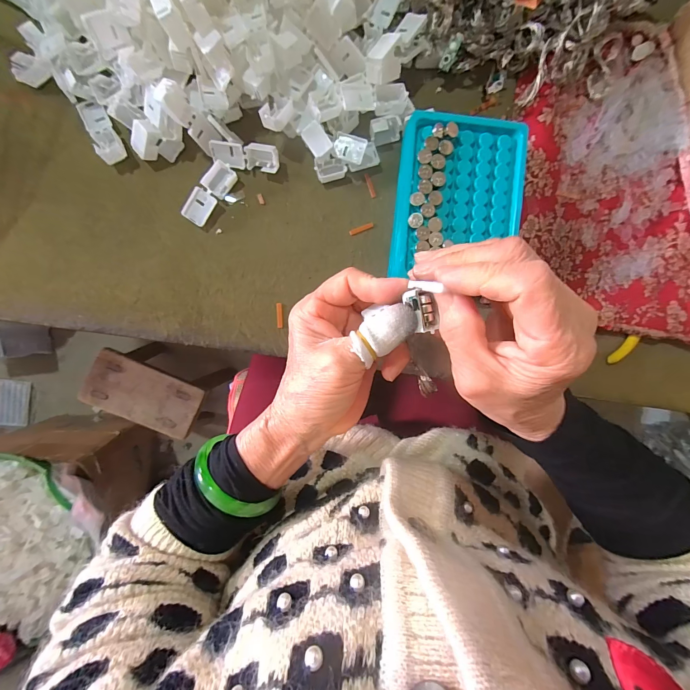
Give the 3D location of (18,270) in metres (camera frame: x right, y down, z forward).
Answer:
(-0.265, -0.061, 0.263)

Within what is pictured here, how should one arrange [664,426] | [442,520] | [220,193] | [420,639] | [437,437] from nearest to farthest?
[420,639]
[442,520]
[220,193]
[437,437]
[664,426]

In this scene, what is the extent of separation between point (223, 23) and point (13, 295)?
26.9 cm

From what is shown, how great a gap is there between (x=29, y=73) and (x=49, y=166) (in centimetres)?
6.6

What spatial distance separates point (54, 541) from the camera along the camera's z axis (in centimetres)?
62.9

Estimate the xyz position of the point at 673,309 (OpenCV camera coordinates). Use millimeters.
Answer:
(301, -32, 296)

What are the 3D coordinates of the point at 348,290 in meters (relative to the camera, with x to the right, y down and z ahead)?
(0.002, -0.034, 0.203)

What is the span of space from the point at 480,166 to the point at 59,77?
0.34 m

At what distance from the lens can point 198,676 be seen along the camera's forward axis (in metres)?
0.15

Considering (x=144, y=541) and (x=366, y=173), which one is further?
(x=366, y=173)

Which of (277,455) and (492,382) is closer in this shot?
(492,382)

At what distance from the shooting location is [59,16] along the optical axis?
24.0 centimetres

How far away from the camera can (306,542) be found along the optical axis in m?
0.21

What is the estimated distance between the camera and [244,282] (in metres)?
0.28

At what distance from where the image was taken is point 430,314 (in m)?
0.19

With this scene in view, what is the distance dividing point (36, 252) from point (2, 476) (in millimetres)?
638

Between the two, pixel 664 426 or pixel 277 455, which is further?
pixel 664 426

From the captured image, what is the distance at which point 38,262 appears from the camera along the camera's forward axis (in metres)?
0.26

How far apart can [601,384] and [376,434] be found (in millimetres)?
222

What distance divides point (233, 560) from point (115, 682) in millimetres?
108

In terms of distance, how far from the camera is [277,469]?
23.5 cm

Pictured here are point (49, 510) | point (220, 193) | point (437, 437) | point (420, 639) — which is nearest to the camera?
point (420, 639)

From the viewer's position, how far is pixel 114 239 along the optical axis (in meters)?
0.27
